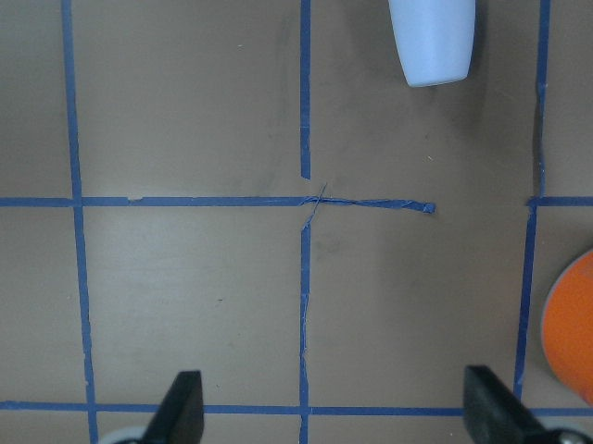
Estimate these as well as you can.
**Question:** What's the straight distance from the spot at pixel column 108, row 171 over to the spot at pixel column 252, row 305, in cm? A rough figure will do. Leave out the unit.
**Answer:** 21

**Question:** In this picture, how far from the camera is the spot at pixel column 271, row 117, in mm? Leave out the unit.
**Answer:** 445

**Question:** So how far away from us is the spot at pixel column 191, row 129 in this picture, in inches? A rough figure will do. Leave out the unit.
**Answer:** 18

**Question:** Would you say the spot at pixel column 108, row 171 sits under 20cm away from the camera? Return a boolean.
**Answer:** False

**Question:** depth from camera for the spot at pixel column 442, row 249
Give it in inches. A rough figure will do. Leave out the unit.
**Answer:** 18

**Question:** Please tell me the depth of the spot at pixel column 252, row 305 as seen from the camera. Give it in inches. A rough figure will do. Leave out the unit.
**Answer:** 19

